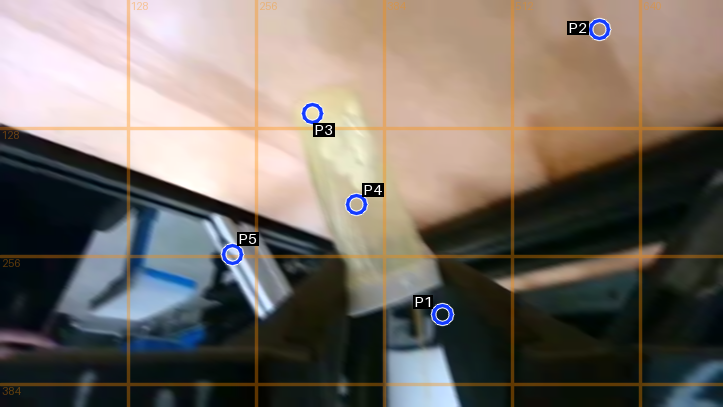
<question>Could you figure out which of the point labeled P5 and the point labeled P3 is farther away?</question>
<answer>point labeled P5</answer>
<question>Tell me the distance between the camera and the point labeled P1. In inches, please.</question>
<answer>3.7</answer>
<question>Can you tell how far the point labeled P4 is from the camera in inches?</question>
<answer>3.9</answer>
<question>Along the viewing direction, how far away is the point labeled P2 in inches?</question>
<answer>4.2</answer>
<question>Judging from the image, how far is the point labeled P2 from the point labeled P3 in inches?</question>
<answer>3.5</answer>
